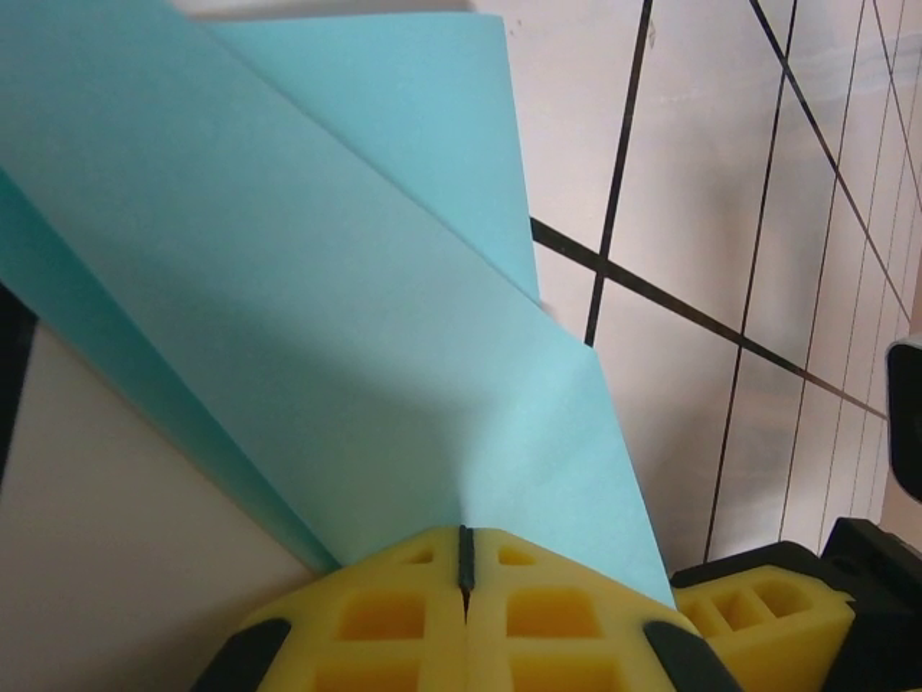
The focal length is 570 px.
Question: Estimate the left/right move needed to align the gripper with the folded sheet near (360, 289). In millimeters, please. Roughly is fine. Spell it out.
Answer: Left fourteen millimetres.

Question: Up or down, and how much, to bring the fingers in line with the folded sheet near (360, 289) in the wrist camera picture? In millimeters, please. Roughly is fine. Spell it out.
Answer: Up forty-six millimetres.

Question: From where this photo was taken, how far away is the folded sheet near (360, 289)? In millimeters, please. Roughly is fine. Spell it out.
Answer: Seventy-six millimetres.

